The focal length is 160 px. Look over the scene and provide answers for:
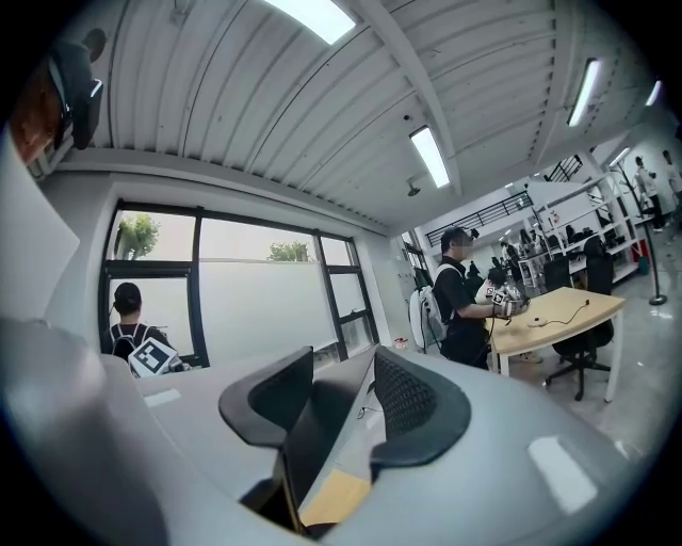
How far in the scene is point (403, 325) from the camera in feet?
8.298

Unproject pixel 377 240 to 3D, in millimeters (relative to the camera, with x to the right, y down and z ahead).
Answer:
(821, -673, 3611)

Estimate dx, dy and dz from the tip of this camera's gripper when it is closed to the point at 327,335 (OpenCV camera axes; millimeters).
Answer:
(-205, 912, 2139)

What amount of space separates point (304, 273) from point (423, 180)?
2.509m

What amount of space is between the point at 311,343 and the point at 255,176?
7.277ft

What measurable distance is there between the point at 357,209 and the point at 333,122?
69.39 inches

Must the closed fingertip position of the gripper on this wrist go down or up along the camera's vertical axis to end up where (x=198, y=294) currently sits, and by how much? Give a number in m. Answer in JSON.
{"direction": "down", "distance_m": 0.183}

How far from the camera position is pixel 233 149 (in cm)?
119.9

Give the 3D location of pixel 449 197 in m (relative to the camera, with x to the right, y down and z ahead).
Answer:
(2.382, -1.599, 3.010)

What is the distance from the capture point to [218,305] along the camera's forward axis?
137.8cm

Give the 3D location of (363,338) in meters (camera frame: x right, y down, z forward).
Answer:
(0.403, 1.279, 2.819)

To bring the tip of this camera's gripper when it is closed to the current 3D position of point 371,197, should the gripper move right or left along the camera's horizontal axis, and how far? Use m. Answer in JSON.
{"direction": "right", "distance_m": 0.517}

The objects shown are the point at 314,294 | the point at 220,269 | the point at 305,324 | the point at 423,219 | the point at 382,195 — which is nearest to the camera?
the point at 220,269

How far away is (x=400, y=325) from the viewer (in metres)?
2.568

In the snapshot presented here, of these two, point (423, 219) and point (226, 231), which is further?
point (423, 219)

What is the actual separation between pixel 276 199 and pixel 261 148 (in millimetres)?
658

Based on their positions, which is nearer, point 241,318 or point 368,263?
point 241,318

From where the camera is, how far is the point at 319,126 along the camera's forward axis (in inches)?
48.93

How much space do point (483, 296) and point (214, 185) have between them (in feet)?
10.722

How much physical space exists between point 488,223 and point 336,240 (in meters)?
7.318

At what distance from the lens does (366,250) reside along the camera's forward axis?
3.116 meters

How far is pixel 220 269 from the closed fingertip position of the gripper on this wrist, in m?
1.905

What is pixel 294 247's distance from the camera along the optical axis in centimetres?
231.6

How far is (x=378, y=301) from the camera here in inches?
113.62

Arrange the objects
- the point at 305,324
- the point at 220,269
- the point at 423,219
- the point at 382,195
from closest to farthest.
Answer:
the point at 220,269
the point at 305,324
the point at 382,195
the point at 423,219

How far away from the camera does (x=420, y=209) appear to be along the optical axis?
3.394m

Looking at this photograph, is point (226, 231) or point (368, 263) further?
point (368, 263)
